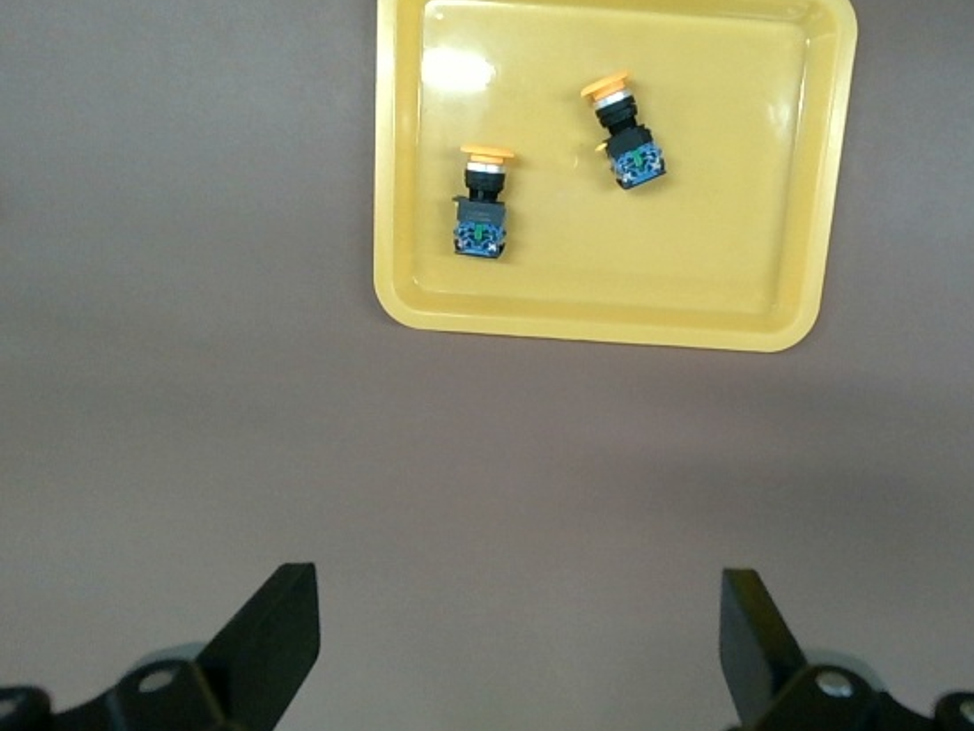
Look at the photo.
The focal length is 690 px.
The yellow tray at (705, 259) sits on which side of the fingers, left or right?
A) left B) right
B

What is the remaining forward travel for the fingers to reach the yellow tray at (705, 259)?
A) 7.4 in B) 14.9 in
B

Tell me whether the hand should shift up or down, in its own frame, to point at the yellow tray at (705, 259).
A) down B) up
B

